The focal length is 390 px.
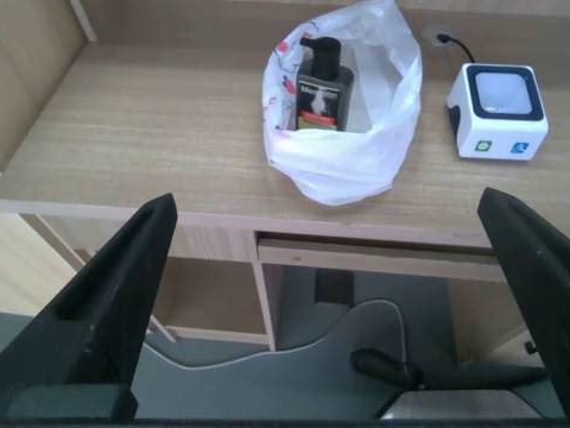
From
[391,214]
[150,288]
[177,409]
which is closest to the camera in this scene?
[150,288]

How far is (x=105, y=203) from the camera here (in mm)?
468

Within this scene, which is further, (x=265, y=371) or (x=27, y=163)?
(x=265, y=371)

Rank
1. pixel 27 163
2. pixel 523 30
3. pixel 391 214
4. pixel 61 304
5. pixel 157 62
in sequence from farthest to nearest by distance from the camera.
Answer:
pixel 523 30 → pixel 157 62 → pixel 27 163 → pixel 391 214 → pixel 61 304

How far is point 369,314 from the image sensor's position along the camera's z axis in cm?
110.3

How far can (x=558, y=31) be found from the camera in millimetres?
679

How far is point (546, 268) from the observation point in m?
0.094

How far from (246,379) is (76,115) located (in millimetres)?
757

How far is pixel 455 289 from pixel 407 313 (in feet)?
0.489

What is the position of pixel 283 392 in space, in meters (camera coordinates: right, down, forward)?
(-0.003, 0.457, 0.995)

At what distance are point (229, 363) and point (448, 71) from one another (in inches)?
33.50

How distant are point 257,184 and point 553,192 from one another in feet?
1.207

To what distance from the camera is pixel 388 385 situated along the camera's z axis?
3.280 ft

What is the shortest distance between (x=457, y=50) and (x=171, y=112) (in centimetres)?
46.9

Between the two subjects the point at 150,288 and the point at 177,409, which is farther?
the point at 177,409

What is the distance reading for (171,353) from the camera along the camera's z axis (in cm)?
105.6

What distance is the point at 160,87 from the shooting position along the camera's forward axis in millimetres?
589

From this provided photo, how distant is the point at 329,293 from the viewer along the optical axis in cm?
114.3

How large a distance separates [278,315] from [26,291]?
0.597 m

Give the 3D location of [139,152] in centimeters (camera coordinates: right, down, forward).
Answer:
(-18.8, -7.9, 51.5)

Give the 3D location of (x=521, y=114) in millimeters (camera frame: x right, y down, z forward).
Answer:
(289, -120, 475)

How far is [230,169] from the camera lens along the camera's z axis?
49.9 centimetres

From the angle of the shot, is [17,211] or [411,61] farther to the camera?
[411,61]
